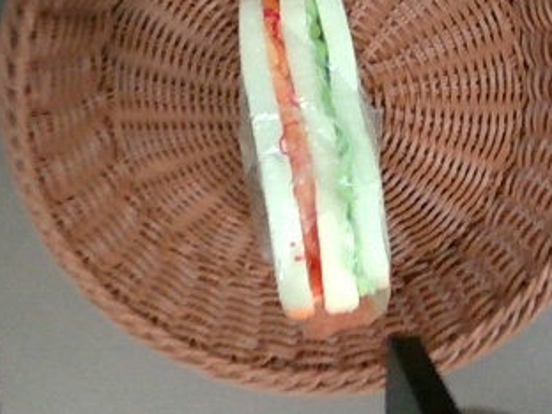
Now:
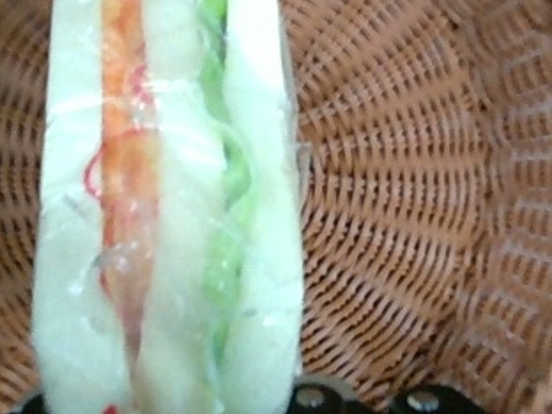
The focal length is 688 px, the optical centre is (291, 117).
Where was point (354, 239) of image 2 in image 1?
[411, 158]
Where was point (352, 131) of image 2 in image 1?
[417, 79]
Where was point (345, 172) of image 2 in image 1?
[409, 109]
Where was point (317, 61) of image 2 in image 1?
[395, 24]
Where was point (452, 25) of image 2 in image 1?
out of view
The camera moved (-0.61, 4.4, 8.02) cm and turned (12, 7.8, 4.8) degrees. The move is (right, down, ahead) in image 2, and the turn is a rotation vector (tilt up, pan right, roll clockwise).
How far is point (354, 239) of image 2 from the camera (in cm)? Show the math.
Match in image 1: (411, 158)
Lens distortion: small
With the camera's turn undone = (411, 158) rotated by (-12, -7.8, -4.8) degrees = (328, 298)
Disparity in y = 298 - 239 = 59 px
Pixels from centre = 298 - 117 = 181 px
Depth = (focal length · move down - pixels from centre · move ahead) / disparity = (688 · 4.4 - 181 · 8.02) / 59 = (3027.2 - 1451.62) / 59 = 1575.58 / 59 = 26.7 cm
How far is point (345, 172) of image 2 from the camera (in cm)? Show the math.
Match in image 1: (409, 109)
Lens distortion: small
With the camera's turn undone = (409, 109) rotated by (-12, -7.8, -4.8) degrees = (320, 248)
Disparity in y = 248 - 172 = 76 px
Pixels from centre = 248 - 117 = 131 px
Depth = (focal length · move down - pixels from centre · move ahead) / disparity = (688 · 4.4 - 131 · 8.02) / 76 = (3027.2 - 1050.62) / 76 = 1976.58 / 76 = 26.0 cm
